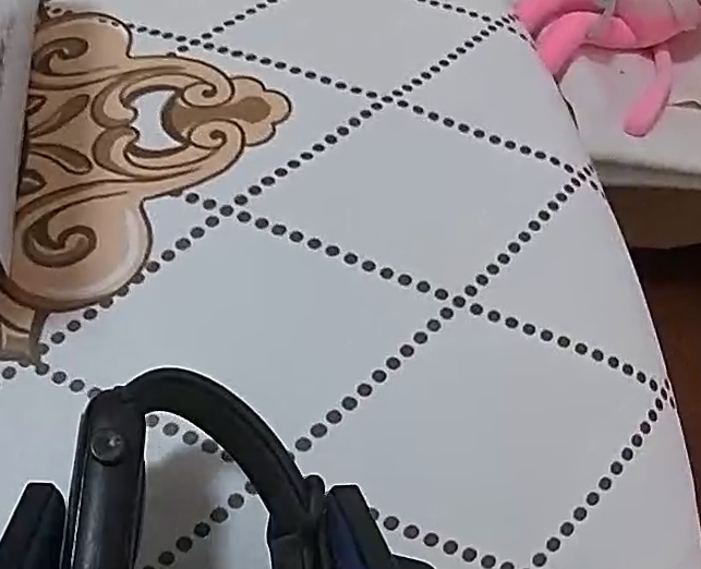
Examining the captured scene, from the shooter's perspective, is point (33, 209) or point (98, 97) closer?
point (33, 209)

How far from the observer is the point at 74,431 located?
5.37 inches

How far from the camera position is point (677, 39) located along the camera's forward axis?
2.105ft

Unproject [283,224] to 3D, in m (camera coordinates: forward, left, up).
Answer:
(0.169, 0.017, 0.015)

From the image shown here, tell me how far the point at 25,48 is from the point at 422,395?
5.88 inches

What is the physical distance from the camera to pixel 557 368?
6.35 inches

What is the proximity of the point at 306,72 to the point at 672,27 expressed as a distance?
0.595 metres

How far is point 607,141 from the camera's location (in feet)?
1.776

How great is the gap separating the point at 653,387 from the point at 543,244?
0.048m

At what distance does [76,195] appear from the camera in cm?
16.5

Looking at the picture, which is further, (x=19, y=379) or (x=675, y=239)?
(x=675, y=239)

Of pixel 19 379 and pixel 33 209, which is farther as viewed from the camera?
pixel 33 209

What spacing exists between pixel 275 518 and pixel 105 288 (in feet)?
0.252

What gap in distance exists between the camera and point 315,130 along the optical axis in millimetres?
186

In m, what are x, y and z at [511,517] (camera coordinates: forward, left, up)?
(0.142, -0.038, -0.051)

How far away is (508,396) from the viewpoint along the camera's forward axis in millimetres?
156

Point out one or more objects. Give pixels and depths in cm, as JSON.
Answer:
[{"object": "black watch", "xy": [104, 513], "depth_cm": 8.8}, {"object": "table", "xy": [414, 155], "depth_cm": 18.7}]

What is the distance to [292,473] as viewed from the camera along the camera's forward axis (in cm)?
10.7
